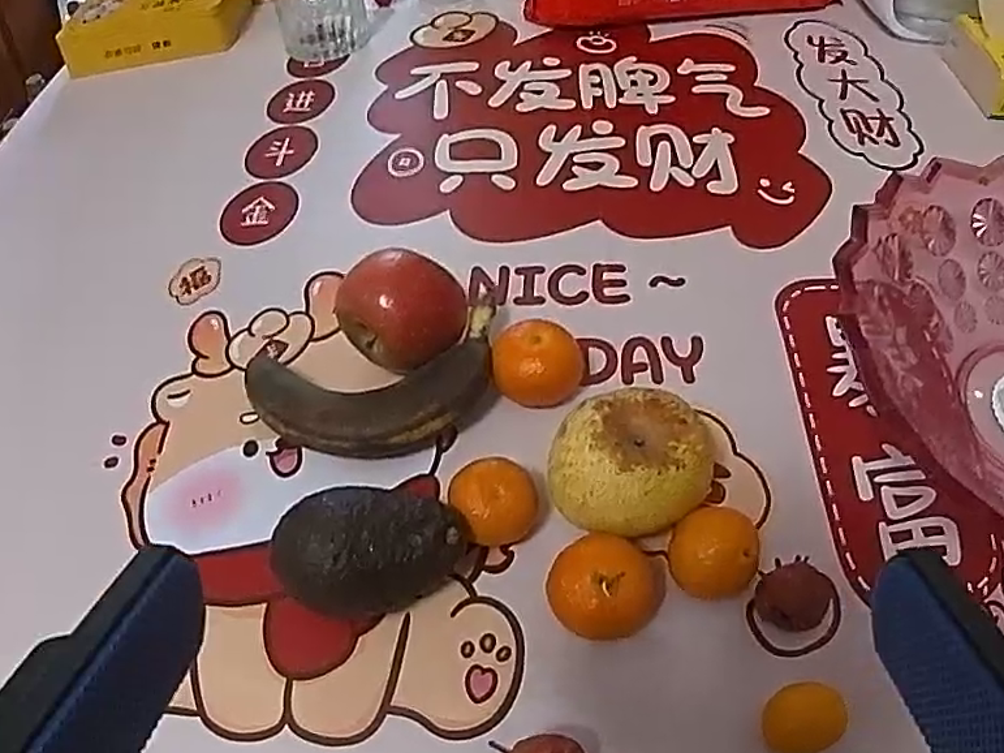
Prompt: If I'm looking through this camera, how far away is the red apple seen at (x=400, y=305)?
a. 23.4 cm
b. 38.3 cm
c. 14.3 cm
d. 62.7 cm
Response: b

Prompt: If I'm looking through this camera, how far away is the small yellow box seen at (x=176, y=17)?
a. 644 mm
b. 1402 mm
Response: a

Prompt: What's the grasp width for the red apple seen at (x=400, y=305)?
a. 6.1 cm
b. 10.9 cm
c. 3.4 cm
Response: a

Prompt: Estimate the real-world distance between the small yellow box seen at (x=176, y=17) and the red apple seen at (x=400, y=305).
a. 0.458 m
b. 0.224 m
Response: a

